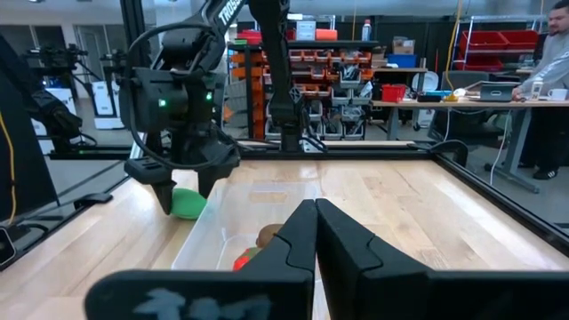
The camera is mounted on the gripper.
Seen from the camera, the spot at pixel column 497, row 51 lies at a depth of 3.57 m.
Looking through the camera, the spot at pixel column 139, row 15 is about 0.64 m away.
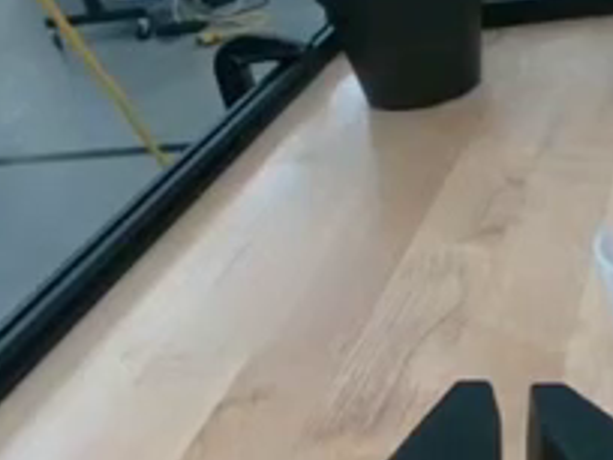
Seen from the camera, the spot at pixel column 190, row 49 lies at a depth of 4.07 m.
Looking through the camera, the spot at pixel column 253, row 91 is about 0.71 m away.
